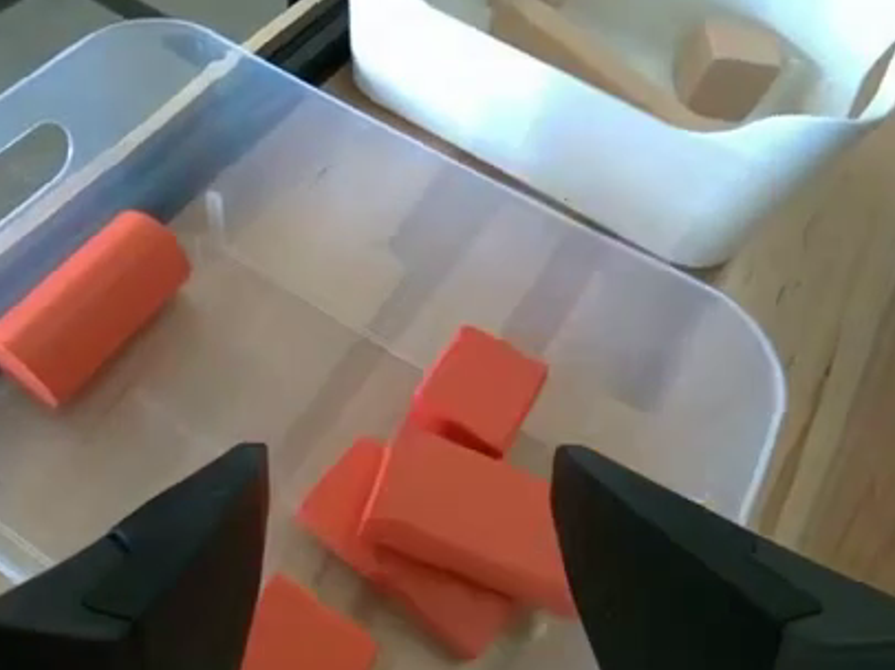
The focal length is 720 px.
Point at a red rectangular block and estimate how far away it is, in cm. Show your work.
Location: (457, 508)
Edges: (463, 576), (506, 464)
Span in pixels = √((506 - 463)² + (576 - 464)²) = 120 px
True span ≈ 3.1 cm
Depth = focal length · true span / span in pixels = 720 · 3.1 / 120 = 18.6 cm
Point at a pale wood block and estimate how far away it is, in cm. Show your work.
Location: (732, 51)
Edges: (680, 54), (772, 84)
Span in pixels = √((772 - 680)² + (84 - 54)²) = 97 px
True span ≈ 4.0 cm
Depth = focal length · true span / span in pixels = 720 · 4.0 / 97 = 29.7 cm
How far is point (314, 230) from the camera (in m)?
0.263
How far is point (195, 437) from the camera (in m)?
0.218
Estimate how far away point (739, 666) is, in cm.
6.6
